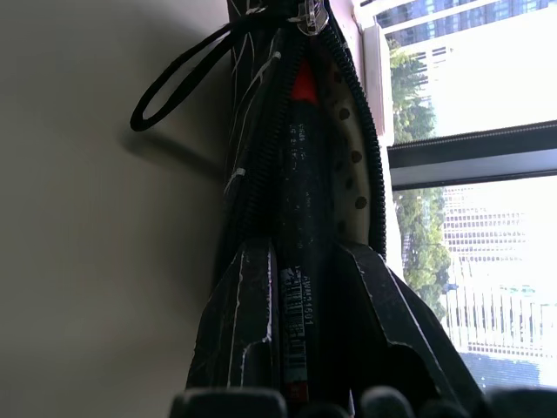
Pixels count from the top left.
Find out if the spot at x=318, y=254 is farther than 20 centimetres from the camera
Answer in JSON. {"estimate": false}
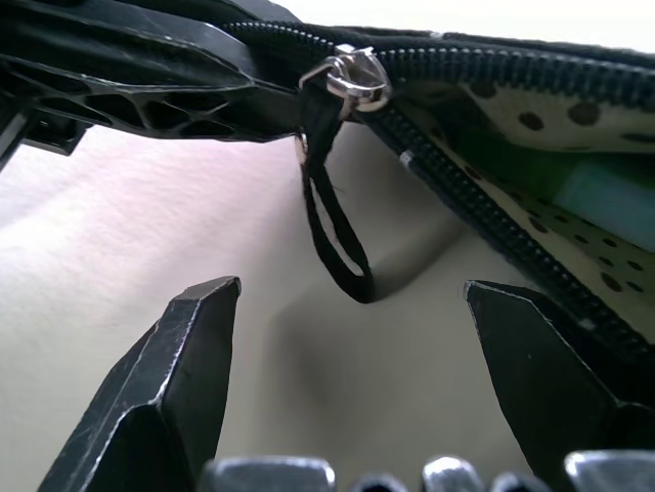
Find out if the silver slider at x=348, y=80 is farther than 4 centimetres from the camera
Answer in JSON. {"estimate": true}
